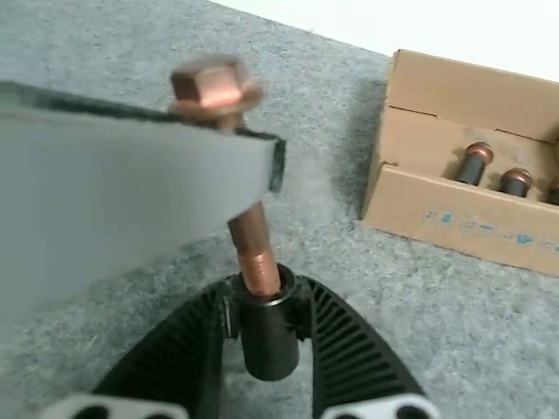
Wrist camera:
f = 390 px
Which of point 484,343 and point 156,103 is at the greater distance from the camera? My answer is point 156,103.
Compare point 407,317 with point 144,387: which one is closer to the camera? Point 144,387.
How much distance separates the camera from point 186,75 in inches? It's about 3.1 inches away.
What is the depth value of point 414,335 in inches? It's roughly 8.1 inches from the lens.
What is the distance between the camera and point 266,357 in inches? Point 266,357 sits about 4.7 inches away.
Quick check: how far is point 484,343 from point 407,317 in inches? 1.6 inches or so.
Estimate the distance that separates point 266,357 and point 156,103. Give it in inches. Best guess: 10.2 inches.
